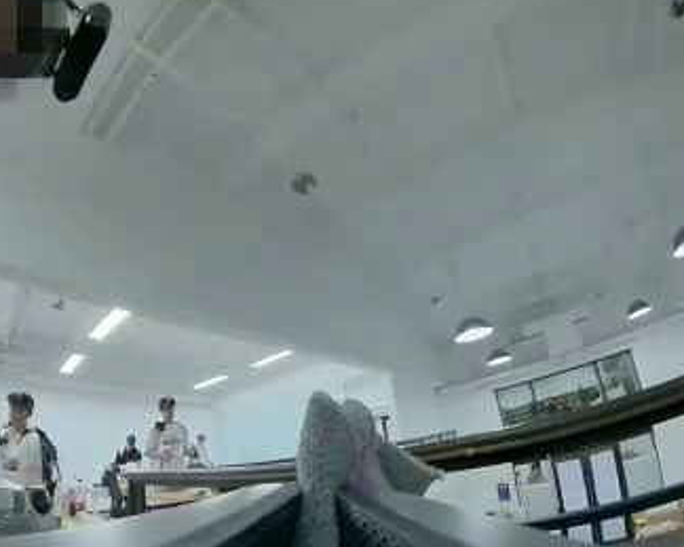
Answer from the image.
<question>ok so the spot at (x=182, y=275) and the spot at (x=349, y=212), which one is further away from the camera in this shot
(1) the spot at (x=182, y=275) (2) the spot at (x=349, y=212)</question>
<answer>(2) the spot at (x=349, y=212)</answer>
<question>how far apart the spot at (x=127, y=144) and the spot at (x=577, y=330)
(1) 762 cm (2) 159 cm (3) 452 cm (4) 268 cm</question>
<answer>(1) 762 cm</answer>
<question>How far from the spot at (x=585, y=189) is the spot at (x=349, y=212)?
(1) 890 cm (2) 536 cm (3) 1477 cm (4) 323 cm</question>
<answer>(4) 323 cm</answer>
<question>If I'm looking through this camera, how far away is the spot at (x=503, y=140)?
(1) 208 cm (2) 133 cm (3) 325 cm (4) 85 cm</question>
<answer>(3) 325 cm</answer>
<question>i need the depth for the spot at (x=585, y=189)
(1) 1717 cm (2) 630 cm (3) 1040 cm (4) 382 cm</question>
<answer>(4) 382 cm</answer>
